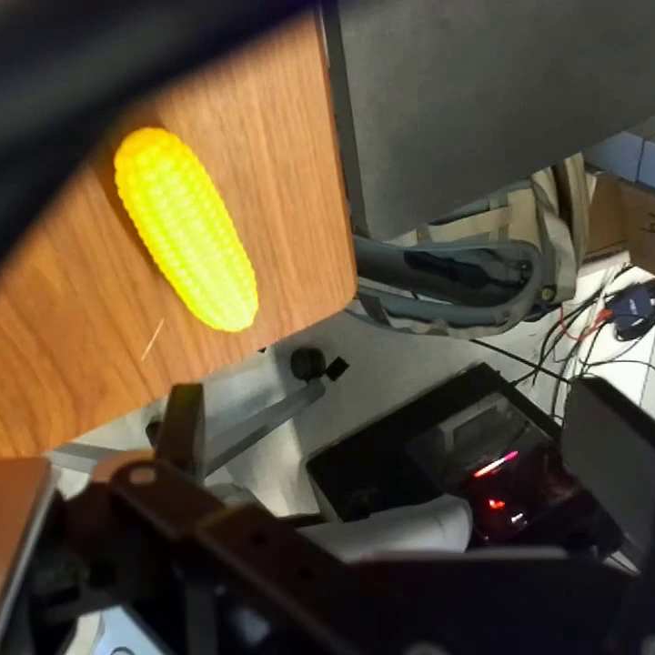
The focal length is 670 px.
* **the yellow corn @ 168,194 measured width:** 3.3 cm.
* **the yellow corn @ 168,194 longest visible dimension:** 8.9 cm.
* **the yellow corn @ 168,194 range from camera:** 23.3 cm.
